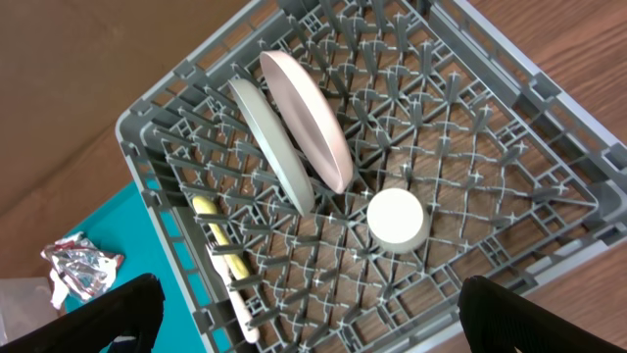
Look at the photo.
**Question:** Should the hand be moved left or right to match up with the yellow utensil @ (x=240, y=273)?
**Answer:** left

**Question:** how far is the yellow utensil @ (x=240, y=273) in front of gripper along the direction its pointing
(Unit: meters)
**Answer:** 0.282

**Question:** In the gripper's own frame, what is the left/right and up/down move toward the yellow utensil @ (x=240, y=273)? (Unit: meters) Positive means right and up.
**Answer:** -0.102, -0.245

